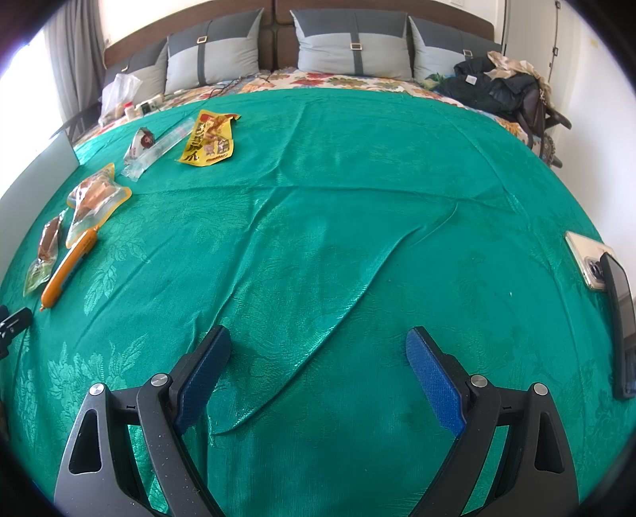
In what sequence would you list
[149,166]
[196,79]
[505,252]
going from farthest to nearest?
[196,79], [149,166], [505,252]

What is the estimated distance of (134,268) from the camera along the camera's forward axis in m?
0.147

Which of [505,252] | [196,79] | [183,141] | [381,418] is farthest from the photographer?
[196,79]

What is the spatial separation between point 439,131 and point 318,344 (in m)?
0.335

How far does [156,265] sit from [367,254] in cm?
14.5

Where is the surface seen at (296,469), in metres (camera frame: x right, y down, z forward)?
(-0.008, 0.090, 0.079)

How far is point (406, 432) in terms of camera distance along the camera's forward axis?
87mm

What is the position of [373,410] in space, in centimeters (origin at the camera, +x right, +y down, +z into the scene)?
(2.7, 6.7, 9.5)

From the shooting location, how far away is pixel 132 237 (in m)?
0.166

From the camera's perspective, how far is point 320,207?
17.7 cm

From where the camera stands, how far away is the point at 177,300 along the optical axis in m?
0.132

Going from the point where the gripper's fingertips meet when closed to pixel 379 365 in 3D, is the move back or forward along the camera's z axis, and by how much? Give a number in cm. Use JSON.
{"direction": "back", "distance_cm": 2.1}

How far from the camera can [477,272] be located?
0.454 feet

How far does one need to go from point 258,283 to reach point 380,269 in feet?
0.237

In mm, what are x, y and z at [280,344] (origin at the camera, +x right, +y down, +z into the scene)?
(-17, 40, 116)

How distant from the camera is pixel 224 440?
86mm

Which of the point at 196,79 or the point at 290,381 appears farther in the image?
the point at 196,79

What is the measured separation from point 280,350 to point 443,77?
126.9 cm

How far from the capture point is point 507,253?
14.7cm

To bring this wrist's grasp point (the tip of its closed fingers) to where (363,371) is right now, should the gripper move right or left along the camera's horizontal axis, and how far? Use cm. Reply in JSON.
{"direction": "right", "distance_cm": 2.2}

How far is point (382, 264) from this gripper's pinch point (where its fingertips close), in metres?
0.056

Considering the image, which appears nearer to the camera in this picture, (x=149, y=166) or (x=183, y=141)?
(x=149, y=166)

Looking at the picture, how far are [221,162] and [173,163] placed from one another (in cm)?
7.3

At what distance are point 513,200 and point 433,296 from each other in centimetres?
17.6

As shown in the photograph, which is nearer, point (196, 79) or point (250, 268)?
point (250, 268)

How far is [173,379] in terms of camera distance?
69 millimetres

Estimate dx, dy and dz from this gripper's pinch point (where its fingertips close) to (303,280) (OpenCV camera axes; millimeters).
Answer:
(-7, -27, 10)
